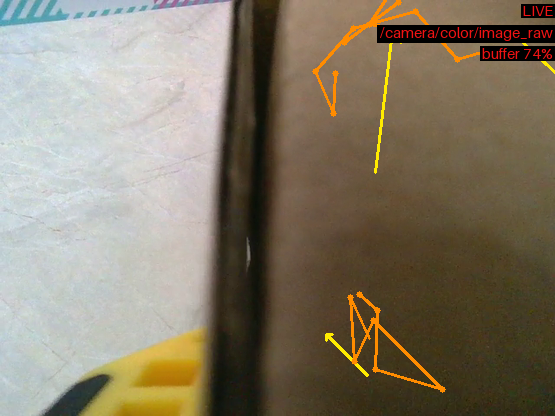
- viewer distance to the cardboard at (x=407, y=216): 5 centimetres
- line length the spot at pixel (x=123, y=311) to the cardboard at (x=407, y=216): 15 centimetres
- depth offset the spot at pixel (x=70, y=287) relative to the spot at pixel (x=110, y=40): -12 centimetres
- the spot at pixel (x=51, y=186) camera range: 20 centimetres
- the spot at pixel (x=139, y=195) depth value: 20 centimetres
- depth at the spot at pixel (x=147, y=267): 18 centimetres
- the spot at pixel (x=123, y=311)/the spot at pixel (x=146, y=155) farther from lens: the spot at pixel (x=146, y=155)
